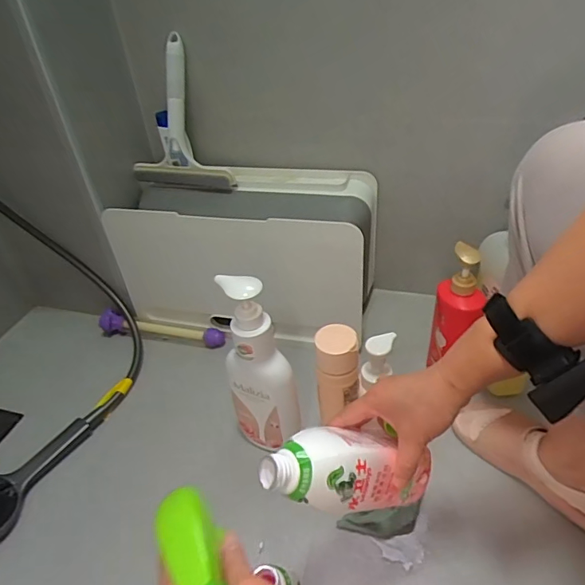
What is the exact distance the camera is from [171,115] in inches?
34.48

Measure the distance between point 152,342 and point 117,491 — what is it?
0.985 feet

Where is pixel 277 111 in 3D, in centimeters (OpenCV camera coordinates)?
(-2.7, -33.4, 84.6)

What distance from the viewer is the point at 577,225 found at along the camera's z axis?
0.347 m

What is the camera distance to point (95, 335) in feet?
3.363

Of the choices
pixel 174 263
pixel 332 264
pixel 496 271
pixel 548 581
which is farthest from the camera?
pixel 174 263

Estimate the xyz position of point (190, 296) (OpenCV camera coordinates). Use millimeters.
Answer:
(-203, 7, 911)

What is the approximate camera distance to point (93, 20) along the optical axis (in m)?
0.788

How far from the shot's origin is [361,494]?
1.290ft

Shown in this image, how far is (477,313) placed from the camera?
26.35 inches

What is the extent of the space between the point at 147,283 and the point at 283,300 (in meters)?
0.290

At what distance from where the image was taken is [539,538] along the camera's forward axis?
1.953ft

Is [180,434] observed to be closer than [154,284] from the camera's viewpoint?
Yes

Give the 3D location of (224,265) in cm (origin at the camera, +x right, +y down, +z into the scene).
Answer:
(-12.5, -4.9, 84.5)

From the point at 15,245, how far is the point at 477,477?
97.5cm

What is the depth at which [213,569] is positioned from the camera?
0.951ft

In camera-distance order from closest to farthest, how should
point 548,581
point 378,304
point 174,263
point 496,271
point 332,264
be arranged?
point 548,581 < point 496,271 < point 332,264 < point 174,263 < point 378,304

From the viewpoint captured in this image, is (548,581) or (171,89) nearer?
(548,581)

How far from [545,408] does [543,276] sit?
10.8 cm

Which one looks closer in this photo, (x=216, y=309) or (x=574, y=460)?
(x=574, y=460)

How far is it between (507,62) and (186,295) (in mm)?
669

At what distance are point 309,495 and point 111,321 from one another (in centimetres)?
74.5

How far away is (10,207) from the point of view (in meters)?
0.883
